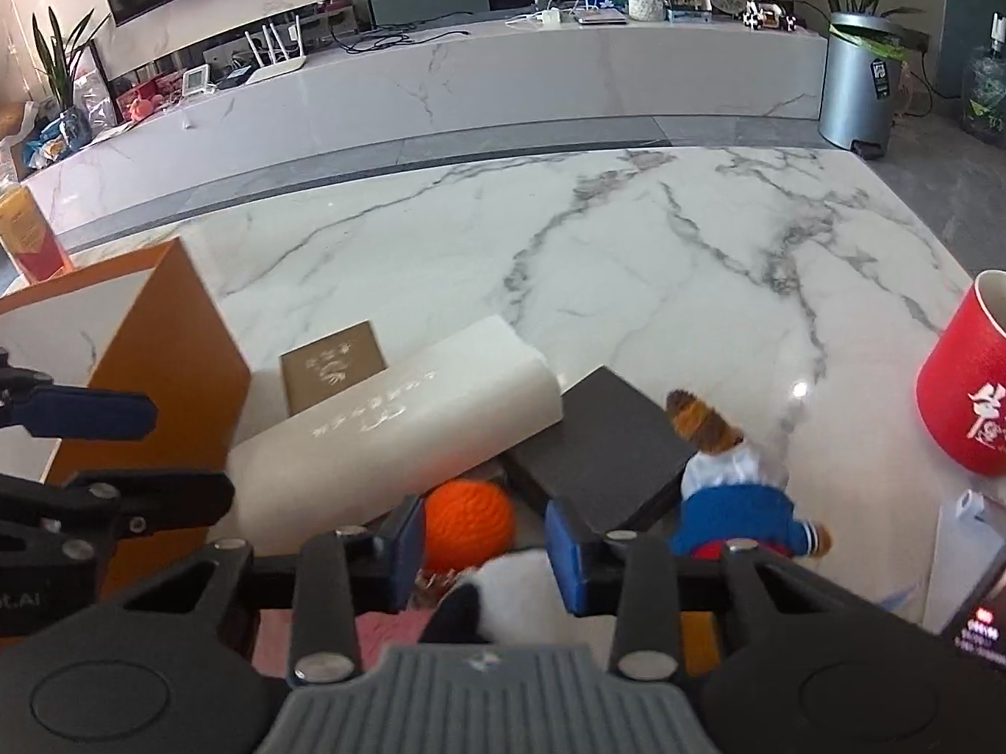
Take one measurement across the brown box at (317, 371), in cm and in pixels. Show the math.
True span ≈ 5.7 cm
Opposite edges: (284, 386), (378, 346)
Span in the image = √((378 − 284)² + (386 − 346)²) = 102 px
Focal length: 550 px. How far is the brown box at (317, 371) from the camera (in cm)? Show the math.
Distance = focal length × true span ÷ span in the image = 550 × 5.7 ÷ 102 = 30.7 cm
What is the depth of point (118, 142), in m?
1.546
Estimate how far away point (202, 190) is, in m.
1.679
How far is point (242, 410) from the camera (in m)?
0.344
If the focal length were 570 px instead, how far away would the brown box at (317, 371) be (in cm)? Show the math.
Distance = focal length × true span ÷ span in the image = 570 × 5.7 ÷ 102 = 31.9 cm
